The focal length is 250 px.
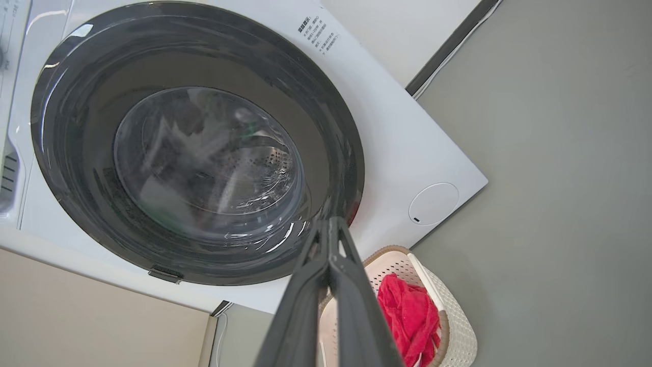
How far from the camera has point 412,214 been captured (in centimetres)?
49.4

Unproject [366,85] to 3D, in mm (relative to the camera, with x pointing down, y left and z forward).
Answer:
(-131, -54, 333)

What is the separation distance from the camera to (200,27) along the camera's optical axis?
260mm

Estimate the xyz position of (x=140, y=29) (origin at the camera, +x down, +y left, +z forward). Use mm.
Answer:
(-163, 197, 256)

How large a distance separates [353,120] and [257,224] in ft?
0.930

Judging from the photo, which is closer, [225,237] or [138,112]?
[138,112]

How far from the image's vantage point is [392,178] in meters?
0.434

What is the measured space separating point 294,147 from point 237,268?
0.970 feet

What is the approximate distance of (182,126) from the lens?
38.4 centimetres

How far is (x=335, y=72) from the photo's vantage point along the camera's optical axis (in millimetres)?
318

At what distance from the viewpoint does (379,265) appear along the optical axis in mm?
501

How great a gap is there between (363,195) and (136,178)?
38.8 cm

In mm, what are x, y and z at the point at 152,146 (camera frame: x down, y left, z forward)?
(-59, 275, 391)

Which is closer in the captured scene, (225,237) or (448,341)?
(448,341)

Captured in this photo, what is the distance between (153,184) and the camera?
0.429m

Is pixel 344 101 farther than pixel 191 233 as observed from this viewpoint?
No

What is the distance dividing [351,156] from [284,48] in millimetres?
173

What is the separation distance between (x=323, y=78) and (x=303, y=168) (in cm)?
13.2

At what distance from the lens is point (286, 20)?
27.9 centimetres

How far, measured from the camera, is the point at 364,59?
314mm

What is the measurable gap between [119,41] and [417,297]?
55.5 centimetres
